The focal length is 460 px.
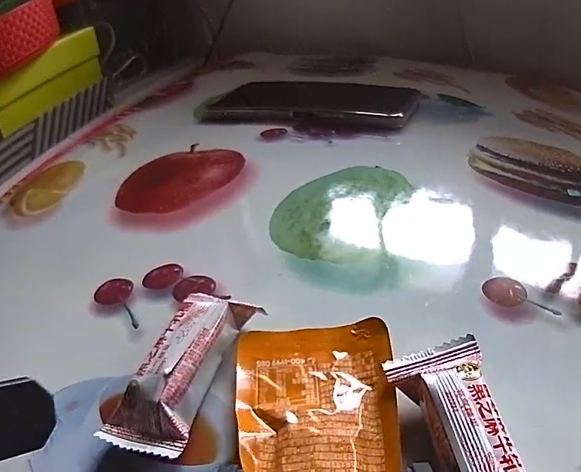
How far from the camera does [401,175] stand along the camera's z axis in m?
0.258

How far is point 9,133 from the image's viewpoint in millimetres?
378

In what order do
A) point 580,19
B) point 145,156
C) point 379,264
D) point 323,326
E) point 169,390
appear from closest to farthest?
1. point 169,390
2. point 323,326
3. point 379,264
4. point 145,156
5. point 580,19

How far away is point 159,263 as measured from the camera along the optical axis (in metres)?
0.217

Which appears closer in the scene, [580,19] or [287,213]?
[287,213]

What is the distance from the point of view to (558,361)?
0.143 m

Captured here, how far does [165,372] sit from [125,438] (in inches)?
1.01

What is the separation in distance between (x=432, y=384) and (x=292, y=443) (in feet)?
0.147

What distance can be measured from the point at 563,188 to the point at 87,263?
10.56 inches

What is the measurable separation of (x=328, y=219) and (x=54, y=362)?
14.3cm

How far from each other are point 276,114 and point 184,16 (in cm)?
32.8

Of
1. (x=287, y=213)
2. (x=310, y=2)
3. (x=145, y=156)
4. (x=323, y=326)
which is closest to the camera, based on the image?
(x=323, y=326)

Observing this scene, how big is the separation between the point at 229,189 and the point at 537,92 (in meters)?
0.312

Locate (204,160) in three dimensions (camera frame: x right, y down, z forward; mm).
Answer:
(-56, -52, 304)

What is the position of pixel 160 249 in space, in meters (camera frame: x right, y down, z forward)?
(-0.065, 0.005, 0.227)

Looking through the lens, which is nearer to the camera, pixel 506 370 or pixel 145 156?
pixel 506 370

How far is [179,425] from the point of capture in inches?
5.12

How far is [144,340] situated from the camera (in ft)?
0.583

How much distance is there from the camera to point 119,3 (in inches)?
19.51

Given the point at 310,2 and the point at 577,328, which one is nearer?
the point at 577,328

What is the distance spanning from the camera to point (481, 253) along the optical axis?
196 mm

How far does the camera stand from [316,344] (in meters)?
0.156

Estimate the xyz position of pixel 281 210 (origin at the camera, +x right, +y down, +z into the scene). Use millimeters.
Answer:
(-5, -14, 240)
